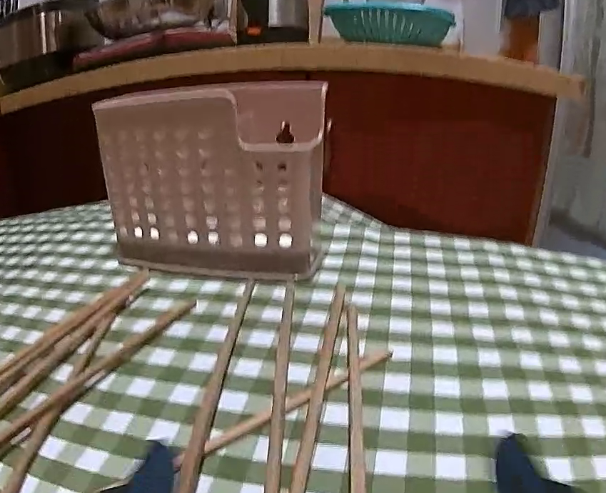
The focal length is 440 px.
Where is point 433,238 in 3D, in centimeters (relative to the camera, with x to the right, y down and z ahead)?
(12.4, -1.0, 40.7)

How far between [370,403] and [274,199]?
0.516 feet

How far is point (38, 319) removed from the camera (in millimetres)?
298

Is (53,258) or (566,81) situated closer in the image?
(53,258)

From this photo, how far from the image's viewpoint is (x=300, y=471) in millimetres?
170

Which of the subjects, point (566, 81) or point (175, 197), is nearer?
point (175, 197)

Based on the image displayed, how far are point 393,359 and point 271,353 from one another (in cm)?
7.3

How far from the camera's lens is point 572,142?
126.1 cm

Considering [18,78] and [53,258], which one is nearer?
[53,258]

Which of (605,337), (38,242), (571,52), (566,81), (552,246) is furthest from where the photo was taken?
(552,246)

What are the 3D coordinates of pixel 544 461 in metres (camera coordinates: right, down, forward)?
(0.118, 0.100, 0.170)

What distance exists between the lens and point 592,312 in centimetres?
29.1

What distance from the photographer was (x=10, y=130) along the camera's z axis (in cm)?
80.8

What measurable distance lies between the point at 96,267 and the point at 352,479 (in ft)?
1.002

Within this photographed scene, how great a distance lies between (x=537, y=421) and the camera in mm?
194

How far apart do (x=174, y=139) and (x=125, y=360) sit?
15.7cm

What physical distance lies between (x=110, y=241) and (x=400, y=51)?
1.472 ft

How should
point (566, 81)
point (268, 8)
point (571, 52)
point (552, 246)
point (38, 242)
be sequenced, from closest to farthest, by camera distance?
point (38, 242) → point (566, 81) → point (268, 8) → point (571, 52) → point (552, 246)

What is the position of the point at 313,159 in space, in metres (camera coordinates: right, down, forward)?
(0.007, -0.061, 0.302)

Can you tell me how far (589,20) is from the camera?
3.532 feet

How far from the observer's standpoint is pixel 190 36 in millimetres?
847

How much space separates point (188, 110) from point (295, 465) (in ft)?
0.775

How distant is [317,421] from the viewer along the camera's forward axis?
7.86 inches
